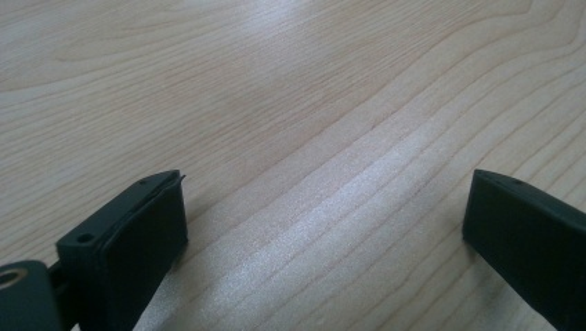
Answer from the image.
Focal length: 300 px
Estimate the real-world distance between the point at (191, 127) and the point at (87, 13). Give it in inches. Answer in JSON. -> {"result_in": 4}
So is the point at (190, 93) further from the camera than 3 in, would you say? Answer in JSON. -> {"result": true}
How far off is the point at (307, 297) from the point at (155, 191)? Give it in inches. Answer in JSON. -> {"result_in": 2}
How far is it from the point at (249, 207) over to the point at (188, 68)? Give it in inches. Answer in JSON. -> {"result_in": 3}
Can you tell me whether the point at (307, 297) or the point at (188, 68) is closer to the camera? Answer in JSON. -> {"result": "point at (307, 297)"}
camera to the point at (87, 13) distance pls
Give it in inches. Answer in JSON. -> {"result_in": 6}
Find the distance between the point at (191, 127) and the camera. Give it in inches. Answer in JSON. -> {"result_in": 5}
